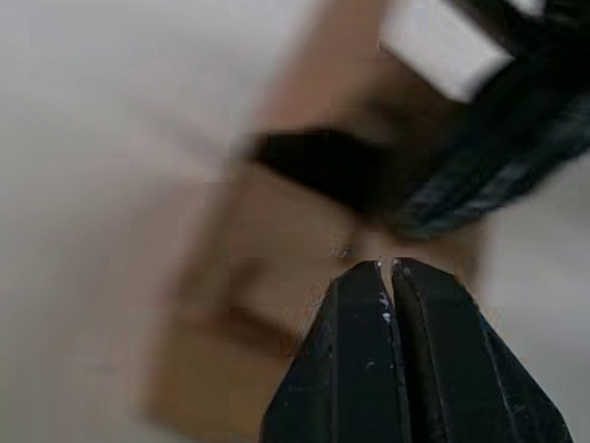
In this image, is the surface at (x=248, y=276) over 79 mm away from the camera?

yes

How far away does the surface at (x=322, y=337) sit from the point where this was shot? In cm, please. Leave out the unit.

7.0

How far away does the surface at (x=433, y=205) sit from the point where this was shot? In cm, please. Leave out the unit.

14.3

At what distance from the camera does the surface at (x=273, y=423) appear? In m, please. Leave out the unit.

0.062

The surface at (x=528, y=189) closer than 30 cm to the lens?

yes

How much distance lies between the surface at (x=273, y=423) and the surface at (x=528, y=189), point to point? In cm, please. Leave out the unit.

11.1

